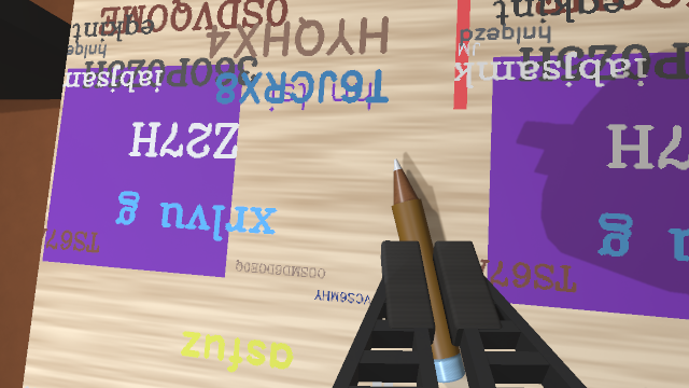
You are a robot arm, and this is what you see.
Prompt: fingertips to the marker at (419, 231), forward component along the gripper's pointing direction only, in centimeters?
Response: 5.1 cm.

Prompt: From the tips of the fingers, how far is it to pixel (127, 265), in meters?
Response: 0.172 m.

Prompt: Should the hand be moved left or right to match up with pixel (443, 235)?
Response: Right.

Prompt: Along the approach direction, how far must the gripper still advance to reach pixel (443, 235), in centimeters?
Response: 5.9 cm.

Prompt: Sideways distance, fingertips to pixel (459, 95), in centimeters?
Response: Right 2.9 cm.

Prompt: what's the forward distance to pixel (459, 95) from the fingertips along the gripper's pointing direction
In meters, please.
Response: 0.099 m.

